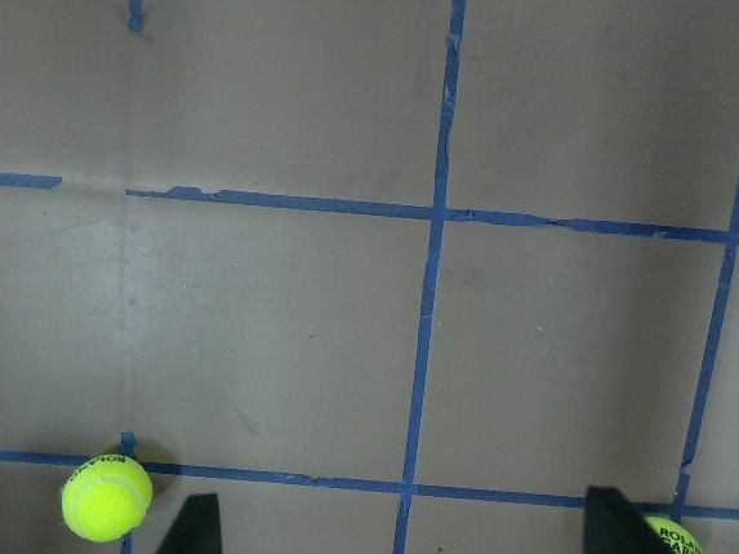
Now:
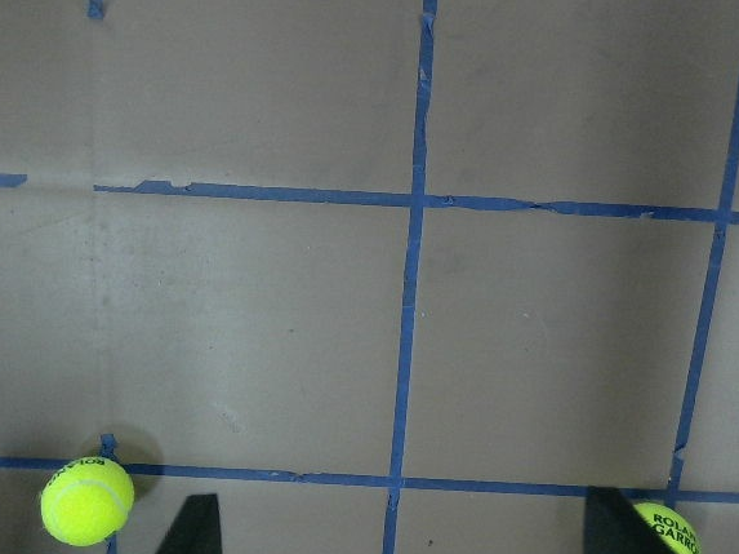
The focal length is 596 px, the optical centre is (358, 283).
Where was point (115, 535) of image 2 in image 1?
[131, 532]
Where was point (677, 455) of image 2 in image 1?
[684, 470]
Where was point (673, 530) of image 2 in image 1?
[679, 543]
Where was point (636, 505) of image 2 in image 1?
[643, 518]
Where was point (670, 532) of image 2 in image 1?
[676, 546]
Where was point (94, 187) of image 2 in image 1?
[126, 191]
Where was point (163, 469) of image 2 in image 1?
[181, 469]
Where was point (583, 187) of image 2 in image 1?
[599, 206]
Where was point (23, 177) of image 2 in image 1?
[58, 179]
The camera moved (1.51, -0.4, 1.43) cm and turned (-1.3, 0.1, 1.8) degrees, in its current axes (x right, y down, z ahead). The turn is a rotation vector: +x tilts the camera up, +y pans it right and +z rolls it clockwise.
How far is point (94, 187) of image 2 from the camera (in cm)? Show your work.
Match in image 1: (126, 191)
Lens distortion: small
With the camera's turn undone = (126, 191) rotated by (1.3, -0.1, -1.8) degrees = (121, 184)
Shift in x = 121 − 94 = 27 px
Pixels from centre = 121 − 358 = -237 px
Depth = (focal length × move right − pixels from centre × move ahead) / shift = (596 × 1.51 − (-237) × 1.43) / 27 = (899.96 − (-338.91)) / 27 = 1238.87 / 27 = 45.9 cm
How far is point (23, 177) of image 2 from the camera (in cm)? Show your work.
Match in image 1: (58, 179)
Lens distortion: small
With the camera's turn undone = (58, 179) rotated by (1.3, -0.1, -1.8) degrees = (52, 174)
Shift in x = 52 − 23 = 29 px
Pixels from centre = 52 − 358 = -306 px
Depth = (focal length × move right − pixels from centre × move ahead) / shift = (596 × 1.51 − (-306) × 1.43) / 29 = (899.96 − (-437.58)) / 29 = 1337.54 / 29 = 46.1 cm
